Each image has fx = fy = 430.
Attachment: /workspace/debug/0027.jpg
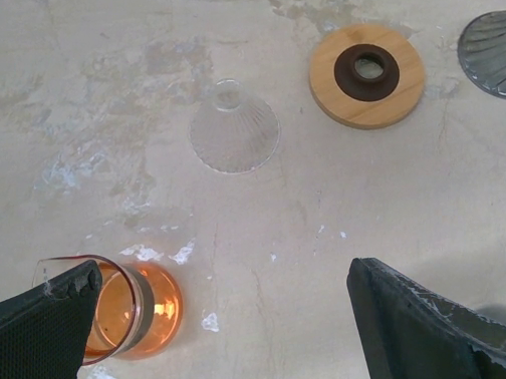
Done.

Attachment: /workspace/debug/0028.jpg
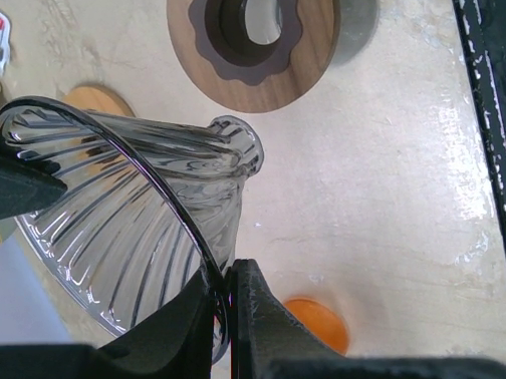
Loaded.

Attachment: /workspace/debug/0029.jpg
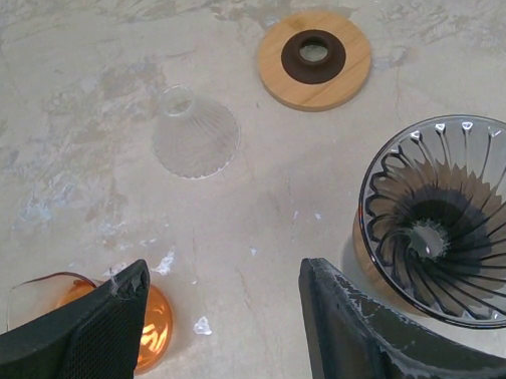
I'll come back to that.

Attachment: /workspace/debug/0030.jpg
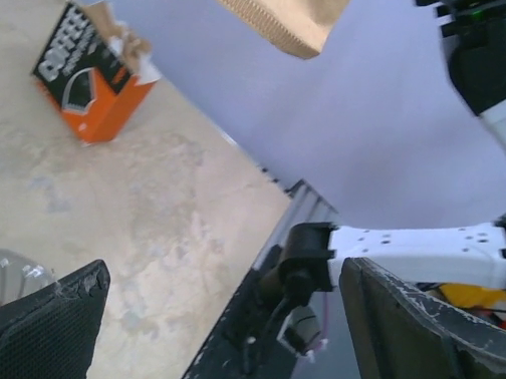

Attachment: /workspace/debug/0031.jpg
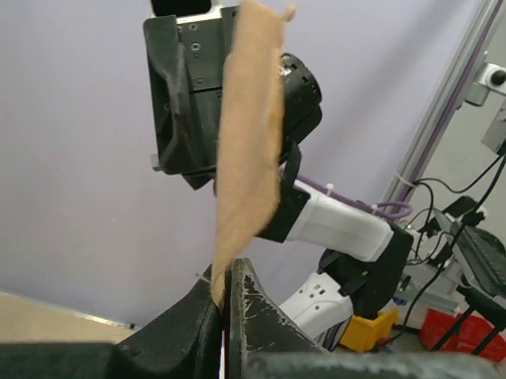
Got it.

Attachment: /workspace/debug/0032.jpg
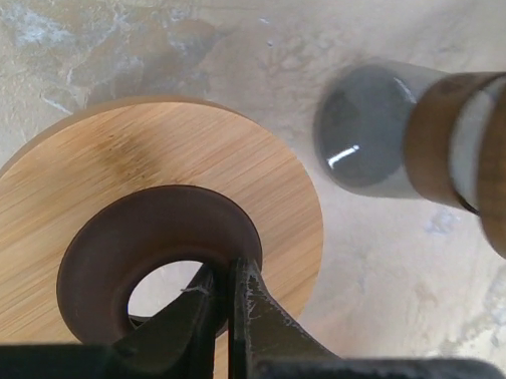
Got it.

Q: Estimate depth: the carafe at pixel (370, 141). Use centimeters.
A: 29.7 cm
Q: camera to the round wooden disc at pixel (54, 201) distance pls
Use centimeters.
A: 12.2 cm
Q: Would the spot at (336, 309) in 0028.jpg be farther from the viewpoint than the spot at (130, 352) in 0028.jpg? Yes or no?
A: yes
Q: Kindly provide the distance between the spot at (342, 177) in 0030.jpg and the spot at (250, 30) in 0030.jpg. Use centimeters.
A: 31.4 cm
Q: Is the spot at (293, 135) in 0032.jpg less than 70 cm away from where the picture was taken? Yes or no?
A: yes
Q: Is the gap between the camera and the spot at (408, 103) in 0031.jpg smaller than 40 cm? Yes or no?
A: no
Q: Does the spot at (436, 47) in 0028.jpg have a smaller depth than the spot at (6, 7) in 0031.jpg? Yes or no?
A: yes
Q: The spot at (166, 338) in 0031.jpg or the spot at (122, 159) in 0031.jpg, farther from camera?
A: the spot at (122, 159) in 0031.jpg
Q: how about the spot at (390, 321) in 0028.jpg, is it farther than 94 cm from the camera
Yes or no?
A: no
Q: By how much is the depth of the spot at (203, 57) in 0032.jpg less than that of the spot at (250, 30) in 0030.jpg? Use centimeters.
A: 50.5 cm
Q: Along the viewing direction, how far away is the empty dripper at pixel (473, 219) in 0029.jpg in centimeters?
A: 26.3 cm
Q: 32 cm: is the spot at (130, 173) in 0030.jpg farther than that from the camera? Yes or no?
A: yes
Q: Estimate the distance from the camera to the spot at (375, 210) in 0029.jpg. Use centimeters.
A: 22.9 cm
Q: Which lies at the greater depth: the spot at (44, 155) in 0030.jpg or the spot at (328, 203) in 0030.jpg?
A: the spot at (328, 203) in 0030.jpg
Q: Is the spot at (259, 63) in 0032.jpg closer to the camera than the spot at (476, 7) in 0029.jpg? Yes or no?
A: yes
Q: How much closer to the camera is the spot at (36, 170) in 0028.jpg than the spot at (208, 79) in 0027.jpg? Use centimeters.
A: 30.5 cm
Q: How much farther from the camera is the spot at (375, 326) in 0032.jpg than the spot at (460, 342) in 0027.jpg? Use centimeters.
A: 25.8 cm
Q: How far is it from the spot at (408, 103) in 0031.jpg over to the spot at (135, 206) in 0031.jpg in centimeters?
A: 50.4 cm
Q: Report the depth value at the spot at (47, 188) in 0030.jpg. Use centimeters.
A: 53.1 cm
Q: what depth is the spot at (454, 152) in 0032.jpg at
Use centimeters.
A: 18.4 cm
